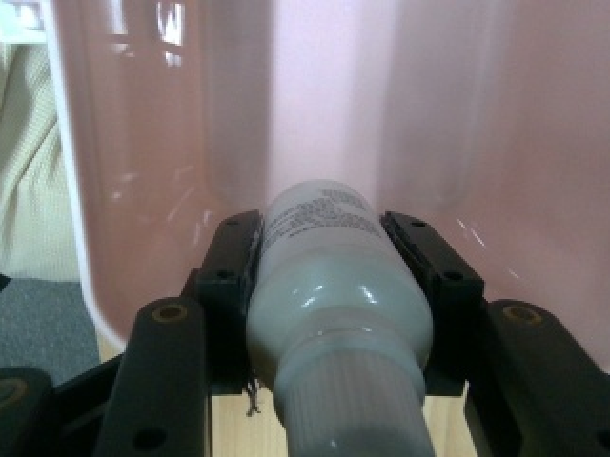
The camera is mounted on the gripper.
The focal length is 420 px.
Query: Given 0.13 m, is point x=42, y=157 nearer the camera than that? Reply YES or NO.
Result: NO.
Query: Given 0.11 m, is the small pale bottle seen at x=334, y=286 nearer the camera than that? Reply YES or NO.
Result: YES.
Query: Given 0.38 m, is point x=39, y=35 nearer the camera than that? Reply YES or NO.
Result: YES.
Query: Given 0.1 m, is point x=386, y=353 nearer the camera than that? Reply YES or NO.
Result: YES.
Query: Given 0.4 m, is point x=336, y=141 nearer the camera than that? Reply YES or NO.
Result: YES.
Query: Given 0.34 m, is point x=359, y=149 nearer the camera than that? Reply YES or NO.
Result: YES.
